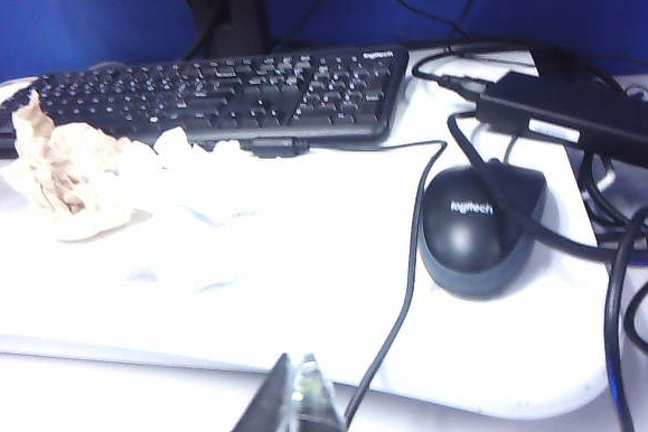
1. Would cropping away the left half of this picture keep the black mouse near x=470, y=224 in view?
yes
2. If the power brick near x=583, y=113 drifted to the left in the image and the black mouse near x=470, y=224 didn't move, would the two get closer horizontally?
yes
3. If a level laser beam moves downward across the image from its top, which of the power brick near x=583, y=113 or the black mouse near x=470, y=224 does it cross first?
the power brick
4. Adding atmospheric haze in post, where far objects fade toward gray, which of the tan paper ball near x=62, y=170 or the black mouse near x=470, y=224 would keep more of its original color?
the black mouse
